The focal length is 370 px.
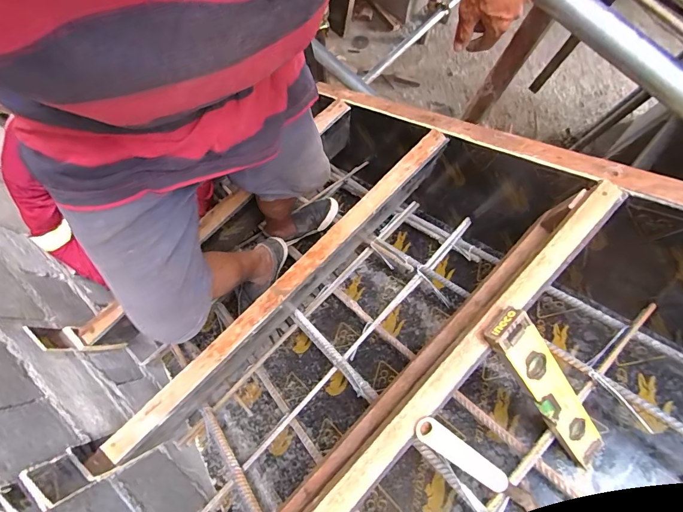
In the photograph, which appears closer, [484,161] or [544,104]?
[484,161]

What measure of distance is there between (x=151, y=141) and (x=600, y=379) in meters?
0.79

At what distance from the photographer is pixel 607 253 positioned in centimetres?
69.6

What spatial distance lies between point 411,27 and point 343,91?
1444 millimetres

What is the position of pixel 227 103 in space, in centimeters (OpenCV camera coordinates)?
(-14.3, -19.1, 46.9)

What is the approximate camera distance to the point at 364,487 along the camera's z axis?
0.50 m

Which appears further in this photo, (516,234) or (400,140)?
(400,140)

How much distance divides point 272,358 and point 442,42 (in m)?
2.05

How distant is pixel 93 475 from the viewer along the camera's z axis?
0.62 metres

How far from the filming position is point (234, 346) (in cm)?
74.3

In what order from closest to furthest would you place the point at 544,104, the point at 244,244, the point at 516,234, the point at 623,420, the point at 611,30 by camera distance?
the point at 611,30
the point at 623,420
the point at 516,234
the point at 244,244
the point at 544,104

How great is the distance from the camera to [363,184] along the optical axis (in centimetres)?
125.3

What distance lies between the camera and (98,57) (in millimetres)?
248

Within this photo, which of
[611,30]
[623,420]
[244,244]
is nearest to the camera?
[611,30]

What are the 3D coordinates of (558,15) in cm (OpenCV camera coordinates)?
(31.7, -35.2, 54.8)

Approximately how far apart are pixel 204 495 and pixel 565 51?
6.225ft

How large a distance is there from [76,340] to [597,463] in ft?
3.72

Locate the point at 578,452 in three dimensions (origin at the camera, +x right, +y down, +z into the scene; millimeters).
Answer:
(411, 341, 649)

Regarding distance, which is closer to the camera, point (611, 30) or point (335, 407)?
point (611, 30)

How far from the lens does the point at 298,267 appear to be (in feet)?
2.55

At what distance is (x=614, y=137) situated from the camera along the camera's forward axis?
7.037ft

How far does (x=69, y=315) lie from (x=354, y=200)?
90.7 centimetres

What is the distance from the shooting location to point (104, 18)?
0.741 feet
